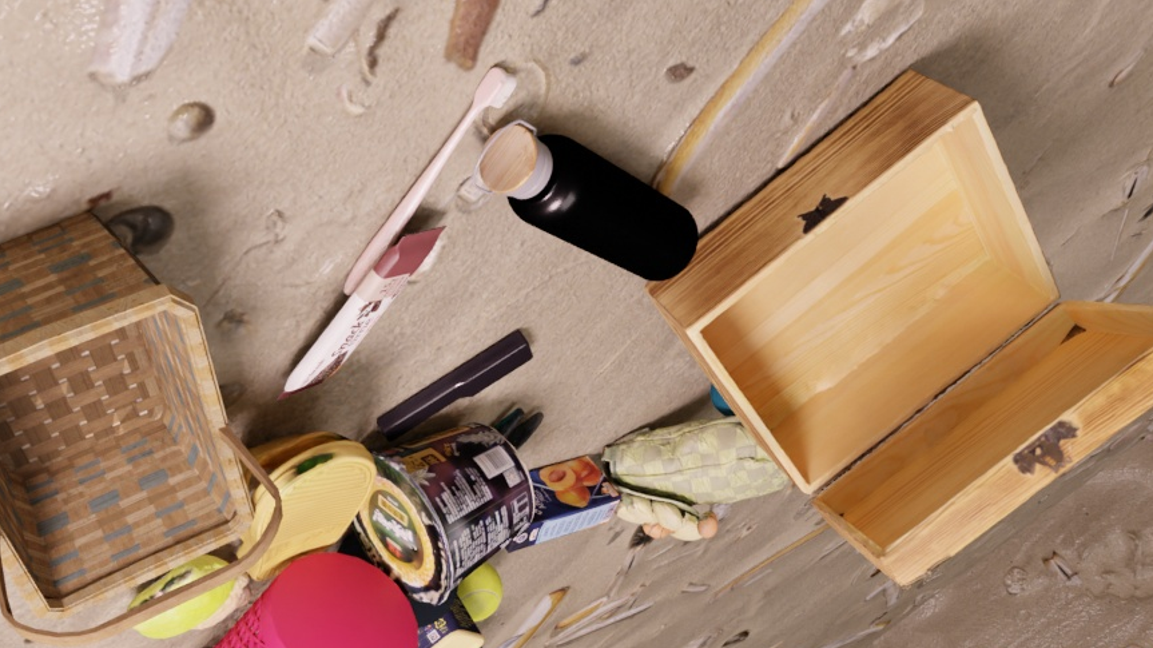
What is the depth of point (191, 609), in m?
0.979
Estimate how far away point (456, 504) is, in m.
0.956
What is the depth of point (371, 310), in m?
0.821
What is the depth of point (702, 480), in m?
1.169
